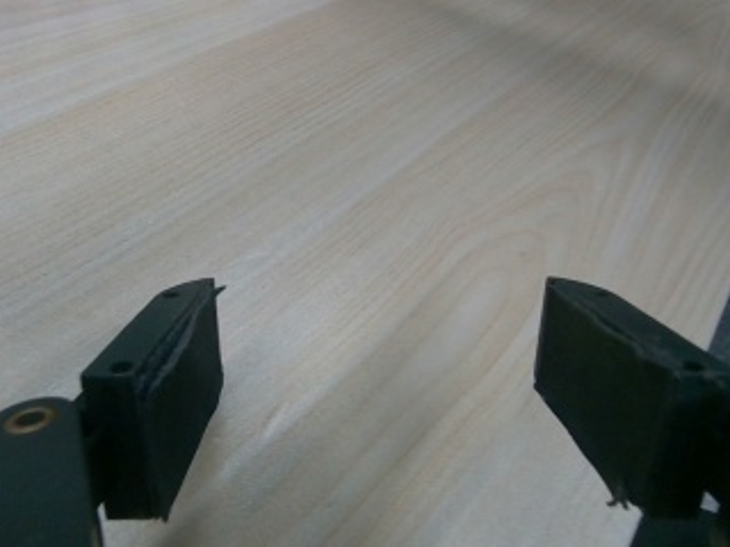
closer to viewer the surface at <578, 431> vs the surface at <576, 26>	the surface at <578, 431>
the surface at <347, 87> range from camera	18.8 cm
distance from the surface at <347, 87> to the surface at <576, 26>	15.3 cm
